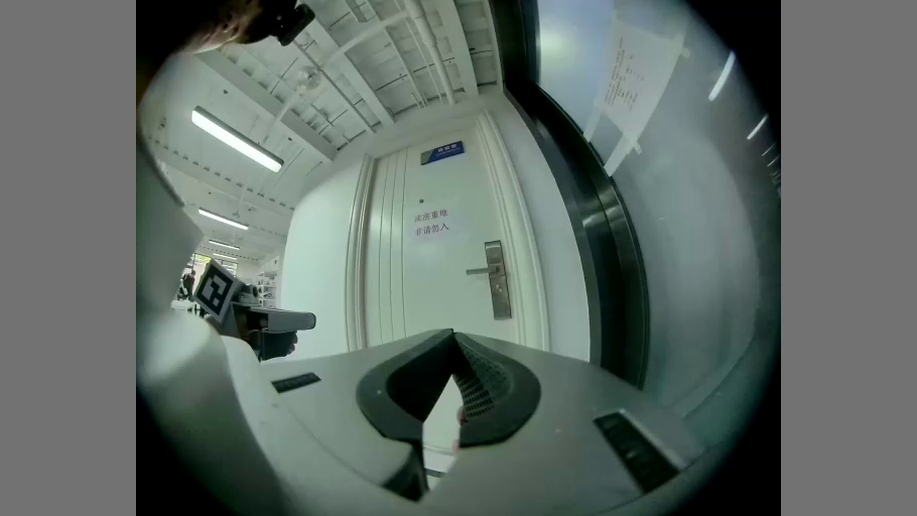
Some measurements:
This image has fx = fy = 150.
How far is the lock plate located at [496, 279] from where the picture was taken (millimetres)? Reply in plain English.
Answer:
By my estimate, the lock plate located at [496, 279] is 623 millimetres from the camera.
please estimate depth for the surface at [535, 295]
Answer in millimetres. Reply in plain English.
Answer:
Relative to the camera, the surface at [535, 295] sits at a depth of 528 millimetres.
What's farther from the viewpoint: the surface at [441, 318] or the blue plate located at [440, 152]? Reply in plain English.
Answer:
In this photo, of the surface at [441, 318] and the blue plate located at [440, 152], the more distant one is the blue plate located at [440, 152].
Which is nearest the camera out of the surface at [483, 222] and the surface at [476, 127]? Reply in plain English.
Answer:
Between the surface at [483, 222] and the surface at [476, 127], the one that comes first in depth is the surface at [483, 222].
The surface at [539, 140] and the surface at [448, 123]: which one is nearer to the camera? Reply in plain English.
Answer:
Of the surface at [539, 140] and the surface at [448, 123], the shallower in depth is the surface at [539, 140].
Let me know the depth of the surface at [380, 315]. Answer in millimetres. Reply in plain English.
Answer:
From the viewpoint of this photo, the surface at [380, 315] is 748 millimetres away.
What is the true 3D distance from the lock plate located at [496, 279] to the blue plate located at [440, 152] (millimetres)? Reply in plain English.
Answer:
The actual distance between the lock plate located at [496, 279] and the blue plate located at [440, 152] is close to 844 millimetres.
